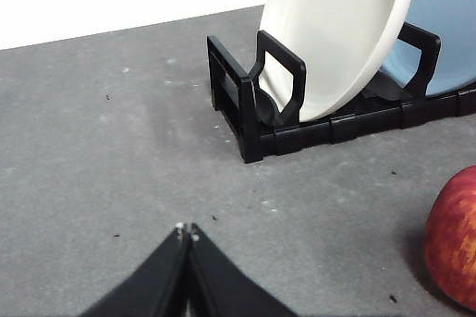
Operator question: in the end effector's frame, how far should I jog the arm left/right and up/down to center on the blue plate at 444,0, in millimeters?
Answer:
249mm right, then 68mm up.
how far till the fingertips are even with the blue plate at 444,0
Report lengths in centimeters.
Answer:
32.1cm.
